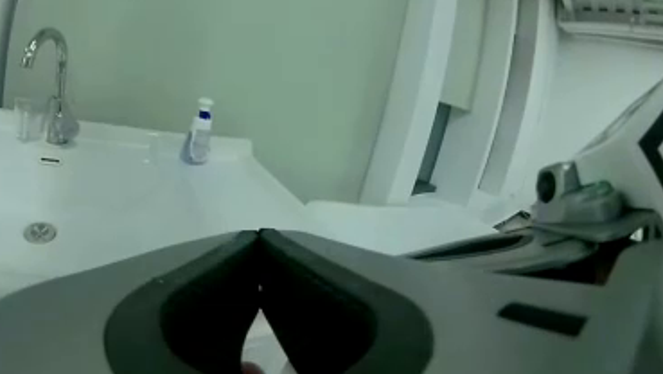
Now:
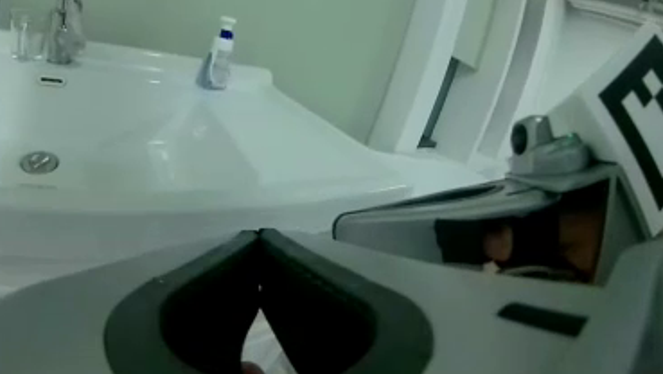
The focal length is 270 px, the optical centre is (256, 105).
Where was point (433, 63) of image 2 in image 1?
[421, 110]
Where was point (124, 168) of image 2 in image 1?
[114, 239]
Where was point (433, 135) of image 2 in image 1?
[432, 181]
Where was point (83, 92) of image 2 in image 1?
[79, 170]
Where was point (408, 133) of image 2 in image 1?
[400, 183]
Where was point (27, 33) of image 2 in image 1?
[29, 117]
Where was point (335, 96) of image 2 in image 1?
[322, 153]
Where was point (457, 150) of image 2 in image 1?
[455, 192]
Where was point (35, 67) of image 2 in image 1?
[35, 147]
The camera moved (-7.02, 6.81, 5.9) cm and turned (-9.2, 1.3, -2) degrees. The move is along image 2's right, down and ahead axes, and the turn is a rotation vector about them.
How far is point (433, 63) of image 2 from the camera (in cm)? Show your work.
Same point in image 1: (421, 110)
Lens distortion: too large to triangulate
Depth ~ 106.6 cm
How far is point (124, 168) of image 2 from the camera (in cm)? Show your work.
Same point in image 1: (114, 239)
Lens distortion: too large to triangulate
Depth ~ 43.4 cm
